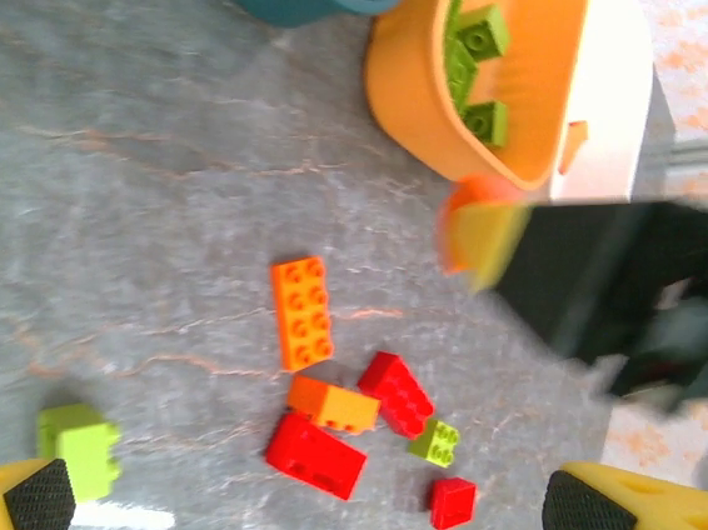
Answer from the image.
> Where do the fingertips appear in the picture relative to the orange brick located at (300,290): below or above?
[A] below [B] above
[A] below
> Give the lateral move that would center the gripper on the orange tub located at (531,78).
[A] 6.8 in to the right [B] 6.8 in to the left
[A] 6.8 in to the right
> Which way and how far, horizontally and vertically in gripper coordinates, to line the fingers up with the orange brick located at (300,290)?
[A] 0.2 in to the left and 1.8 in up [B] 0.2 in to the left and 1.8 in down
[B] 0.2 in to the left and 1.8 in down
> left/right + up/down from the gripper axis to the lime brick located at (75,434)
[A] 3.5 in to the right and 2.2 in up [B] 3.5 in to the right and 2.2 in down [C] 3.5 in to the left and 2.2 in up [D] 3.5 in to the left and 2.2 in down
[D] 3.5 in to the left and 2.2 in down
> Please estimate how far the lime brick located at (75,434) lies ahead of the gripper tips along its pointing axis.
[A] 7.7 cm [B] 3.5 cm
[A] 7.7 cm
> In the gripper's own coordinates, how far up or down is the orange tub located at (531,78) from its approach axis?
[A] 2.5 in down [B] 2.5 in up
[B] 2.5 in up
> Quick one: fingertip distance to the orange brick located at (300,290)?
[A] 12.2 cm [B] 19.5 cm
[B] 19.5 cm
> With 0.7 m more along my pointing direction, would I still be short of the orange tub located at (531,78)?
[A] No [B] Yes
[A] No
